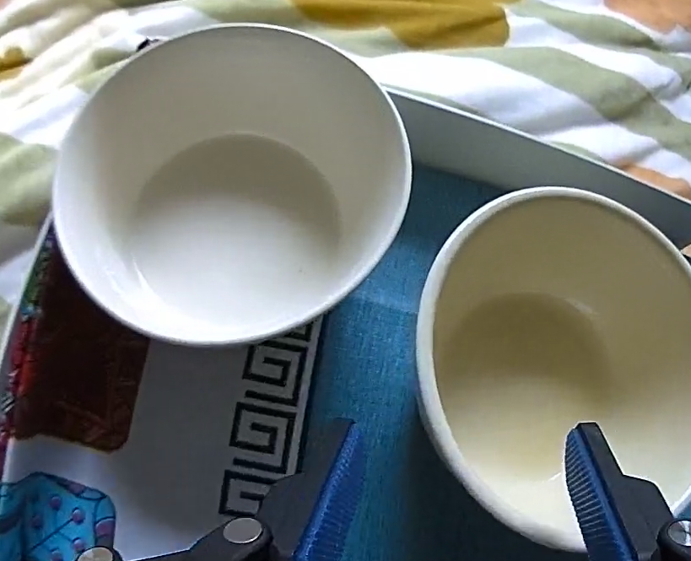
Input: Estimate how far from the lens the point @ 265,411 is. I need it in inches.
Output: Approximately 6.9 inches.
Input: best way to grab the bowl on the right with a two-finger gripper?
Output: Pinch its rim from above.
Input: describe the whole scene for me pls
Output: Two empty bowls, one white and one cream, sit in a shallow tray with a blue area and a decorated section with a black Greek key border. The tray rests on fabric printed in green, white, mustard and orange. Two dark gripper fingers with blue ridged pads reach in from the bottom edge.
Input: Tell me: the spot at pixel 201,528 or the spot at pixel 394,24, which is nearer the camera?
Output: That's the spot at pixel 201,528.
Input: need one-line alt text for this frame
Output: Two empty pale bowls in a decorated tray, seen from above a gripper with blue pads.
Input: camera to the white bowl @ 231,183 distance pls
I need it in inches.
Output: About 7.6 inches.
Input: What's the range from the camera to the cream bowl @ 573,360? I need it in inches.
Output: Somewhere near 7.2 inches.
